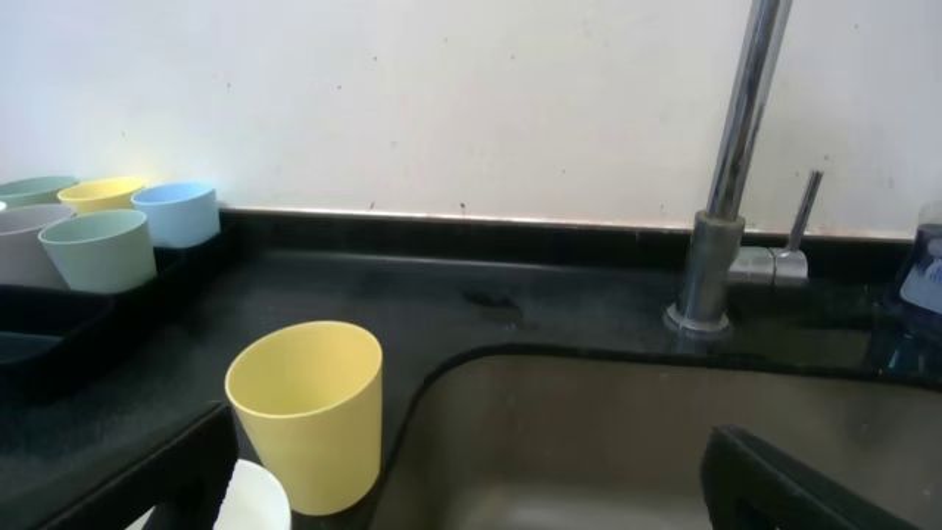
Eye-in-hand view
In the approach direction, what's the distance between the fingertips and the faucet located at (735, 161)?
[A] 293 mm [B] 597 mm
[A] 293 mm

Relative to the hand, does the faucet located at (735, 161) fall on the left or right?
[A] left [B] right
[B] right

